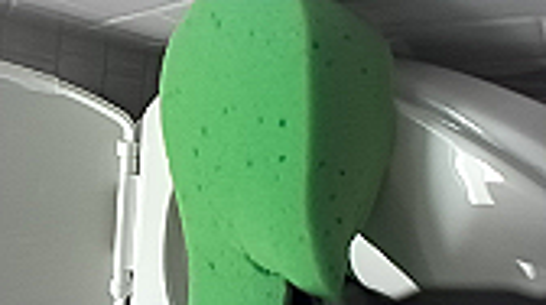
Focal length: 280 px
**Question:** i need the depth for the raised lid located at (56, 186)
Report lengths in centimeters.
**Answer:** about 33.6 cm

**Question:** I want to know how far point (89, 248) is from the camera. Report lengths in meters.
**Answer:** about 0.359 m

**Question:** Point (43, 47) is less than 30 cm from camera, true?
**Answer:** no

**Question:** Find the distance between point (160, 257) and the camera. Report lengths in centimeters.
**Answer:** about 33.6 cm

